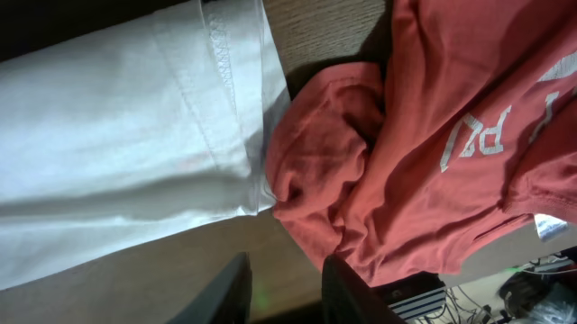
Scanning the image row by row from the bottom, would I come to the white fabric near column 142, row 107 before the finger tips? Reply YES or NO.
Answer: NO
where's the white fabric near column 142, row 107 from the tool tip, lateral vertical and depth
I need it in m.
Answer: left: 0.064 metres, up: 0.039 metres, forward: 0.056 metres
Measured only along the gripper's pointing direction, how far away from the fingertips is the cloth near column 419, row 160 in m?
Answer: 0.102 metres
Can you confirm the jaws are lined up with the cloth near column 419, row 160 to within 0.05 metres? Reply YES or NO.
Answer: NO
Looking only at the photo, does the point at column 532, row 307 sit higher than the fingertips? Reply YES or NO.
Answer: NO
